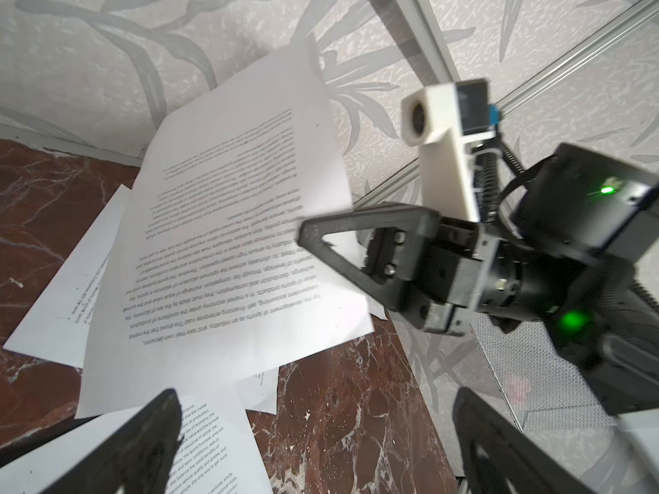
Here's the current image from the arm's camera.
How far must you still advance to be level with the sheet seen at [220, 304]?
90 mm.

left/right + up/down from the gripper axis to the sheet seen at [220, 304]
Left 63 mm / down 29 mm.

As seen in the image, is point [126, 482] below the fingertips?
Yes.

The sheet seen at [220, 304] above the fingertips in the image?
Yes.

